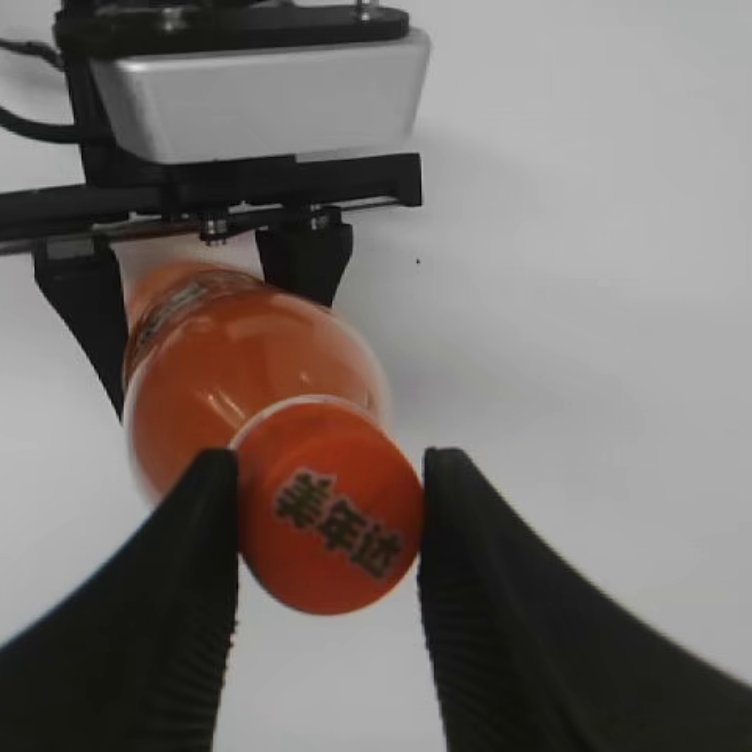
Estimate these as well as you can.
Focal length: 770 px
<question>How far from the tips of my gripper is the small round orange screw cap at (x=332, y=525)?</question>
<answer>That's about 0.8 cm.</answer>
